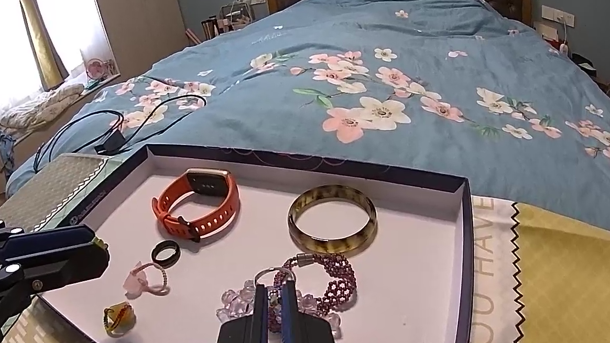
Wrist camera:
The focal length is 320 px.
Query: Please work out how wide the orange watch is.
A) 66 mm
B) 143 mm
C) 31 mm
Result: A) 66 mm
